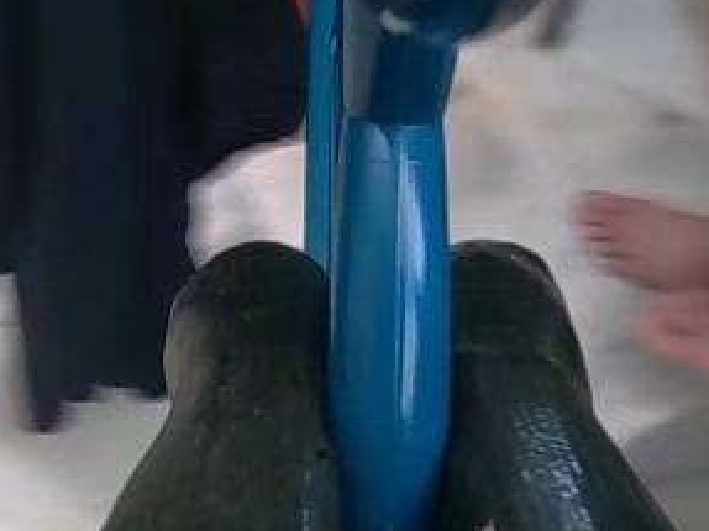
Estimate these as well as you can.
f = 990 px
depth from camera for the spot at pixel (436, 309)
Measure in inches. 2.9in
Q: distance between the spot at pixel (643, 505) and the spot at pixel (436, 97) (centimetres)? 3.2cm
